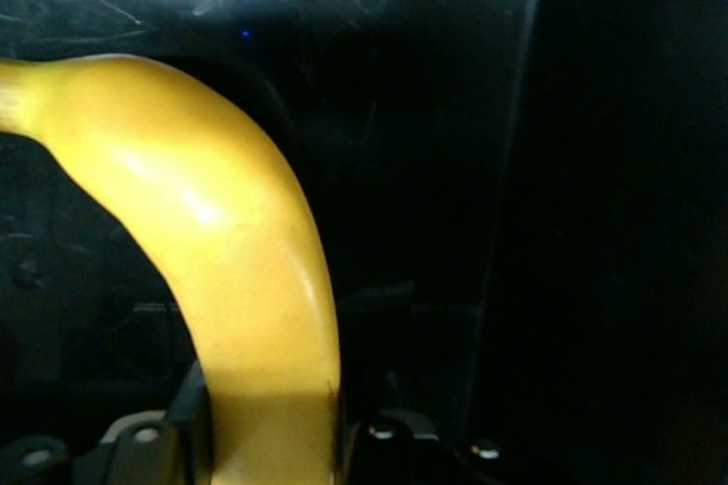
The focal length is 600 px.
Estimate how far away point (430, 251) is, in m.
0.192
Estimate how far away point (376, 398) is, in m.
0.139
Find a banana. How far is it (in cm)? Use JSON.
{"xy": [207, 193], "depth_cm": 12.4}
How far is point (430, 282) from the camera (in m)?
0.196
